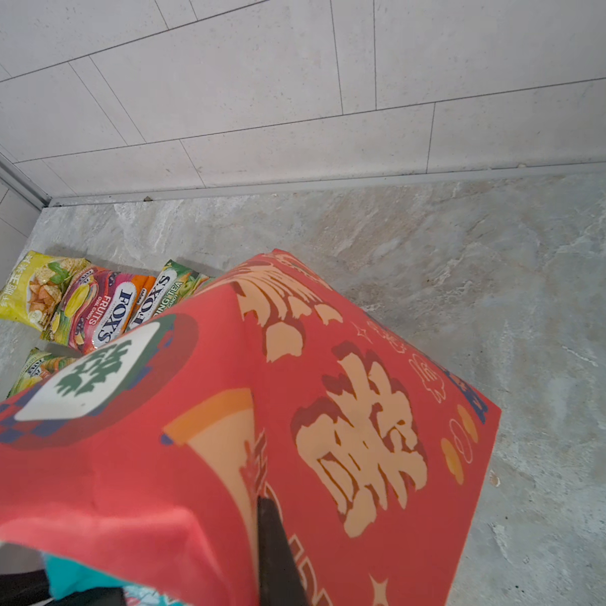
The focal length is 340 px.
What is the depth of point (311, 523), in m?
0.109
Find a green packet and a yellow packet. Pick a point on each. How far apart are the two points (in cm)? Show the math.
Green packet: at (177, 281), depth ≈ 45.5 cm
Yellow packet: at (29, 297), depth ≈ 53.1 cm
Difference in the image plane ≈ 24.9 cm
Depth difference = 53.1 - 45.5 = 7.6 cm
Total distance = √(difference in the image plane² + depth difference²) = √(24.9² + 7.6²) = 26.0 cm
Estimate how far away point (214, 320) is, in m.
0.126
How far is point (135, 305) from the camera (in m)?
0.477
